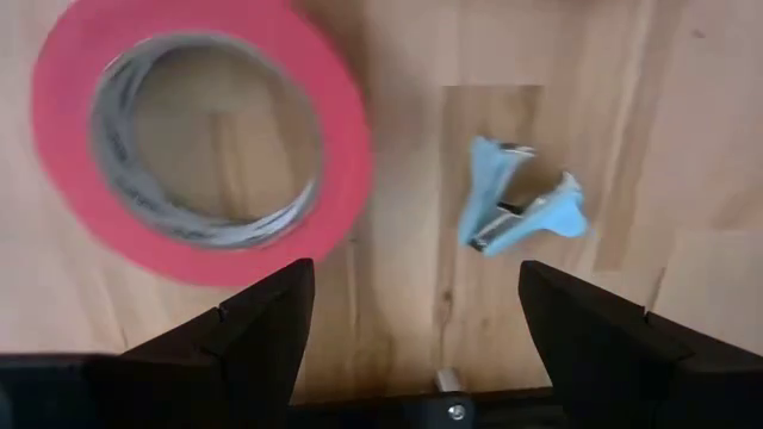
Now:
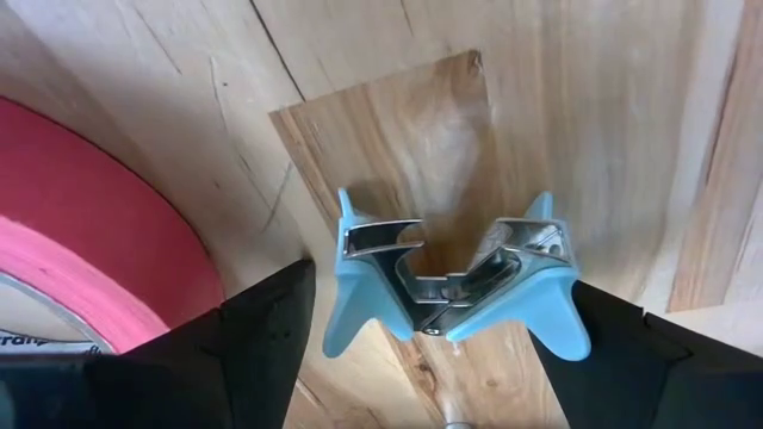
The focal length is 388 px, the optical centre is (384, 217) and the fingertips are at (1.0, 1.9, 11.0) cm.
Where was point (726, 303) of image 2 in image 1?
[621, 269]
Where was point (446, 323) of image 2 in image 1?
[497, 232]
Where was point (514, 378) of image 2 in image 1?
[499, 320]
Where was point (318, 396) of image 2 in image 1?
[361, 315]
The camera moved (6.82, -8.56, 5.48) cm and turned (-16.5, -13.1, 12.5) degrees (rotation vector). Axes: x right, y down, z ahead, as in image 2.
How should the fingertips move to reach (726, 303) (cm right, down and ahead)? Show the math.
In image 1: (621, 269)
Lens distortion: small
Corrected for the turn = (621, 269) rotated by (16.5, 13.1, -12.5) degrees = (768, 80)
Parallax in y = 80 - 303 = -223 px
Pixels from centre = 80 - 217 = -137 px
Depth = (focal length * move down - pixels from centre * move ahead) / parallax = (388 * (-8.56) - (-137) * 5.48) / (-223) = (-3321.28 - (-750.76)) / (-223) = -2570.52 / (-223) = 11.5 cm
Right of the camera ~ 10.3 cm
Down from the camera ~ 2.6 cm
From the fingertips = (right, down, depth) - fingertips = (10.3, 2.6, 11.5) - (1.0, 1.9, 11.0) = (9.3, 0.7, 0.5) cm
Between the fingers? no
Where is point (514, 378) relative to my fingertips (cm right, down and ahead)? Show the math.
In image 1: (499, 320)
Lens distortion: small
Corrected for the turn = (499, 320) rotated by (16.5, 13.1, -12.5) degrees = (609, 172)
Parallax in y = 172 - 378 = -206 px
Pixels from centre = 172 - 217 = -45 px
Depth = (focal length * move down - pixels from centre * move ahead) / parallax = (388 * (-8.56) - (-45) * 5.48) / (-206) = (-3321.28 - (-246.6)) / (-206) = -3074.68 / (-206) = 14.9 cm
Right of the camera = (x - centre x) * depth / focal length = (514 - 384) * 14.9 / 388 = 5.0 cm
Down from the camera = (y - centre y) * depth / focal length = (378 - 217) * 14.9 / 388 = 6.2 cm
From the fingertips = (right, down, depth) - fingertips = (5.0, 6.2, 14.9) - (1.0, 1.9, 11.0) = (4.0, 4.3, 3.9) cm
Between the fingers? no
